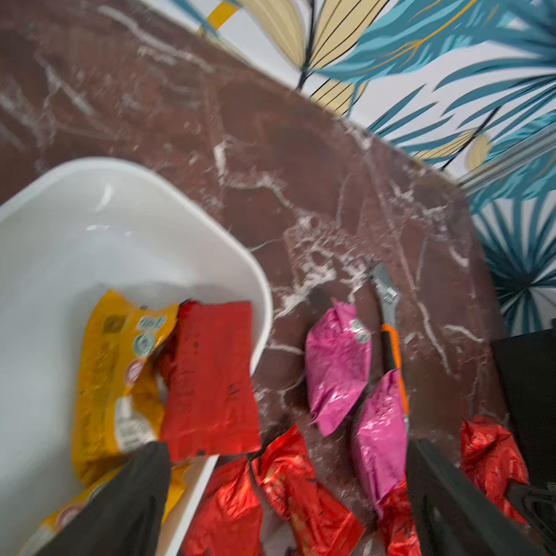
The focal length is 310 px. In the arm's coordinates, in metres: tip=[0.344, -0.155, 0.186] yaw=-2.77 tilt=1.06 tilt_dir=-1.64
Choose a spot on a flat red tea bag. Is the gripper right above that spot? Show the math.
Flat red tea bag: pixel (211, 375)
Where the gripper would land: (175, 444)
Gap right in the picture ≈ 0.018 m
Gap up in the picture ≈ 0.036 m
Picture right, in the arm's axes = (cos(yaw), sin(yaw)) = (cos(-2.77), sin(-2.77)) = (-0.932, -0.363)
Picture up, in the arm's axes = (-sin(yaw), cos(yaw)) = (0.363, -0.932)
Move = gap right × picture right + gap up × picture up = 0.018 × (-0.932, -0.363) + 0.036 × (0.363, -0.932) = (-0.004, -0.040) m
Goal = tip + move = (0.344, -0.155) + (-0.004, -0.040) = (0.340, -0.195) m
Distance to move = √((-0.004)² + (-0.040)²) = 0.040 m
Lined up (within 0.02 m)? 0.040 ≥ 0.02, so no
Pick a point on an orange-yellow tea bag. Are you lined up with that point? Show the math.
Orange-yellow tea bag: pixel (107, 375)
Where the gripper would land: (175, 444)
Gap right in the picture ≈ -0.035 m
Gap up in the picture ≈ 0.035 m
Picture right, in the arm's axes = (cos(yaw), sin(yaw)) = (cos(-2.77), sin(-2.77)) = (-0.932, -0.363)
Picture up, in the arm's axes = (-sin(yaw), cos(yaw)) = (0.363, -0.932)
Move = gap right × picture right + gap up × picture up = -0.035 × (-0.932, -0.363) + 0.035 × (0.363, -0.932) = (0.045, -0.020) m
Goal = tip + move = (0.344, -0.155) + (0.045, -0.020) = (0.389, -0.175) m
Distance to move = √(0.045² + (-0.020)²) = 0.049 m
Lined up (within 0.02 m)? 0.049 ≥ 0.02, so no
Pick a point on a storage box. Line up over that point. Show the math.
Storage box: pixel (35, 250)
Where the gripper would land: (175, 444)
Gap right in the picture ≈ -0.089 m
Gap up in the picture ≈ 0.108 m
Picture right, in the arm's axes = (cos(yaw), sin(yaw)) = (cos(-2.77), sin(-2.77)) = (-0.932, -0.363)
Picture up, in the arm's axes = (-sin(yaw), cos(yaw)) = (0.363, -0.932)
Move = gap right × picture right + gap up × picture up = -0.089 × (-0.932, -0.363) + 0.108 × (0.363, -0.932) = (0.122, -0.068) m
Goal = tip + move = (0.344, -0.155) + (0.122, -0.068) = (0.466, -0.223) m
Distance to move = √(0.122² + (-0.068)²) = 0.140 m
Lined up already (within 0.02 m)? 0.140 ≥ 0.02, so no
